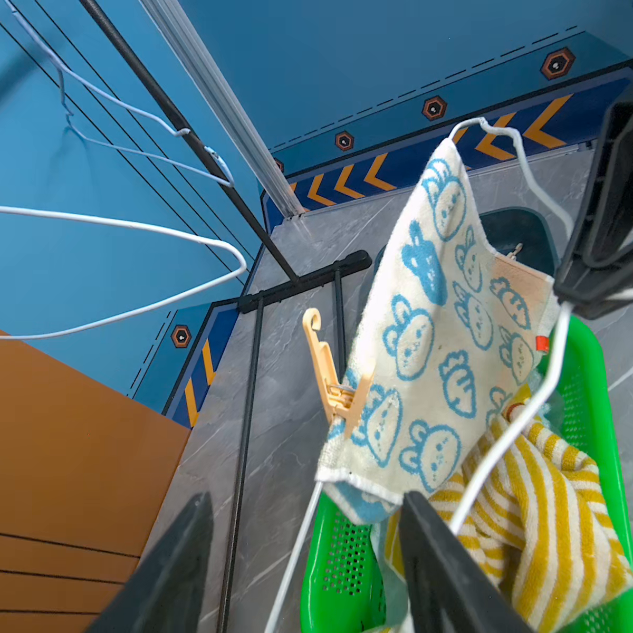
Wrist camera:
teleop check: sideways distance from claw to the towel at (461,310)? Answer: right 0.102 m
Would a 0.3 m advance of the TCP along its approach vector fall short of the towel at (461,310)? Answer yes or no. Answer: no
